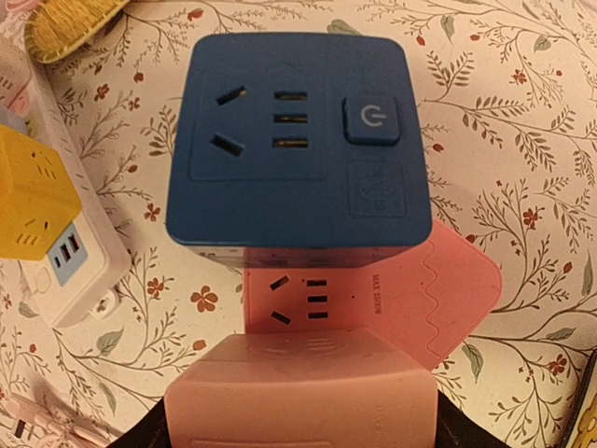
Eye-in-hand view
Find out if the point at <342, 30> is farther than 400 millimetres from the camera
Yes or no?
no

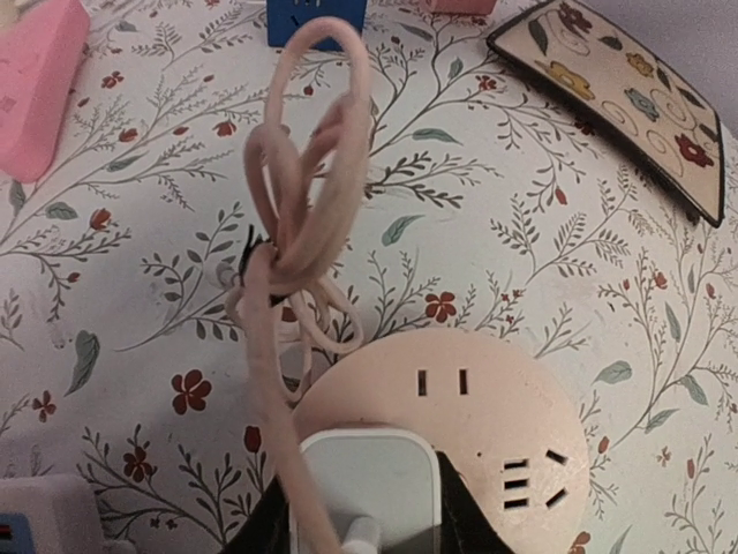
Find out if the point at <160, 530> is farther than 200 millimetres from the camera
Yes or no?
no

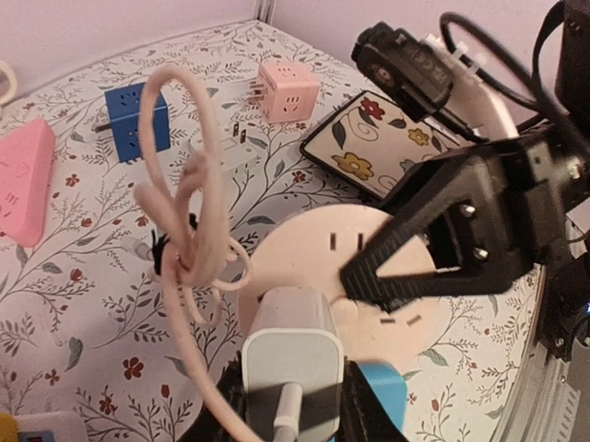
Find out if the point at <520, 217> is farther than 250 millimetres from the camera
Yes or no?
no

